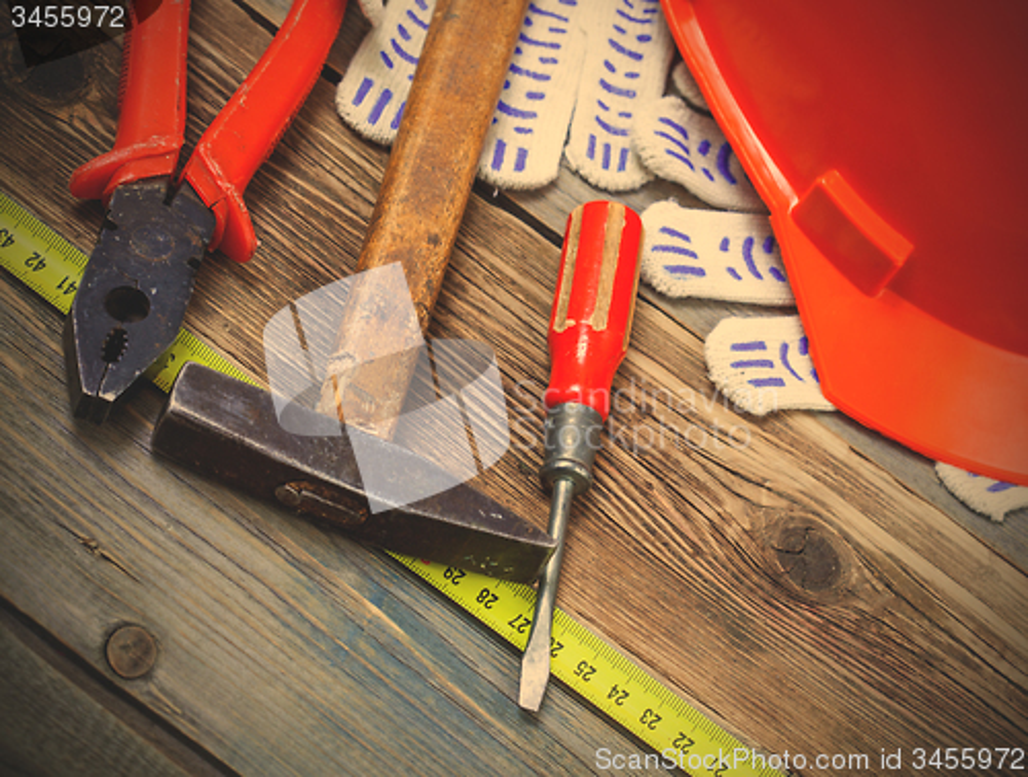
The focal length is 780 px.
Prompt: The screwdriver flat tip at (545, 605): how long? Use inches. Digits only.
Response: 2.1

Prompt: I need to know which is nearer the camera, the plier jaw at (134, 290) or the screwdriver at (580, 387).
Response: plier jaw

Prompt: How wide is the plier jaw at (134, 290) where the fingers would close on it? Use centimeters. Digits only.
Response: 2.4

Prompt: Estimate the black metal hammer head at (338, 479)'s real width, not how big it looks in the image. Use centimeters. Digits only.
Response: 2.1

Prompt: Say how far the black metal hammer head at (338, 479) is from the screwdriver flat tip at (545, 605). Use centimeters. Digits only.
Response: 5.8

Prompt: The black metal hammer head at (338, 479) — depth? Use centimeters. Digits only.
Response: 17.0

